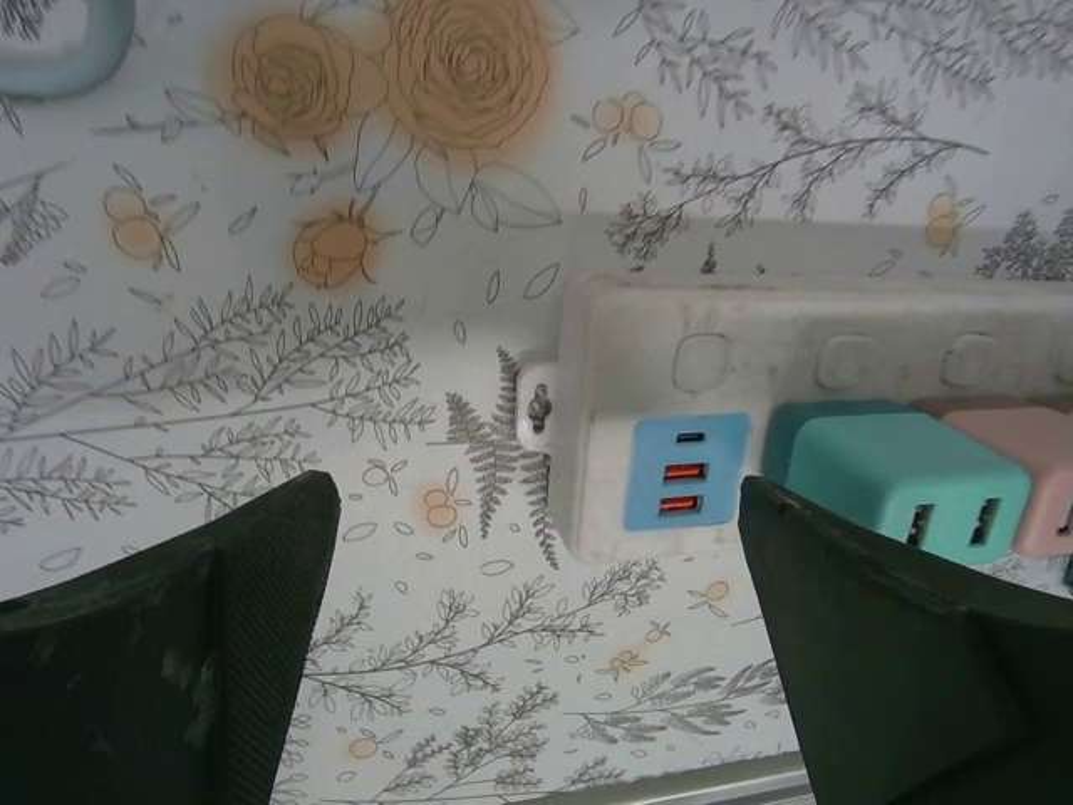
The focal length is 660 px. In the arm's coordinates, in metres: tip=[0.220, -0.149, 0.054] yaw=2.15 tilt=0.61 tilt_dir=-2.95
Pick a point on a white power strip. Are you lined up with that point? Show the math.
White power strip: pixel (646, 347)
Going straight down, the gripper lands at: (495, 418)
Gap right in the image ≈ 0.033 m
Gap up in the image ≈ 0.026 m
Image right, in the arm's axes = (cos(yaw), sin(yaw)) = (cos(2.15), sin(2.15)) = (-0.547, 0.837)
Image up, in the arm's axes = (-sin(yaw), cos(yaw)) = (-0.837, -0.547)
Move = gap right · image right + gap up · image up = 0.033 · (-0.547, 0.837) + 0.026 · (-0.837, -0.547) = (-0.040, 0.013) m
Target = tip + move = (0.220, -0.149) + (-0.040, 0.013) = (0.180, -0.136) m
Length of the move = √((-0.040)² + 0.013²) = 0.042 m
Lined up (within 0.02 m)? 0.042 ≥ 0.02, so no
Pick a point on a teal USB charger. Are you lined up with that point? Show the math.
Teal USB charger: pixel (902, 477)
Going straight down, the gripper lands at: (495, 418)
Gap right in the image ≈ 0.073 m
Gap up in the image ≈ 0.006 m (as if seen from straight overhead; perspective puts the point's pixel below the landing spot)
Image right, in the arm's axes = (cos(yaw), sin(yaw)) = (cos(2.15), sin(2.15)) = (-0.547, 0.837)
Image up, in the arm's axes = (-sin(yaw), cos(yaw)) = (-0.837, -0.547)
Move = gap right · image right + gap up · image up = 0.073 · (-0.547, 0.837) + 0.006 · (-0.837, -0.547) = (-0.045, 0.058) m
Target = tip + move = (0.220, -0.149) + (-0.045, 0.058) = (0.175, -0.091) m
Length of the move = √((-0.045)² + 0.058²) = 0.073 m
Lined up (within 0.02 m)? 0.073 ≥ 0.02, so no
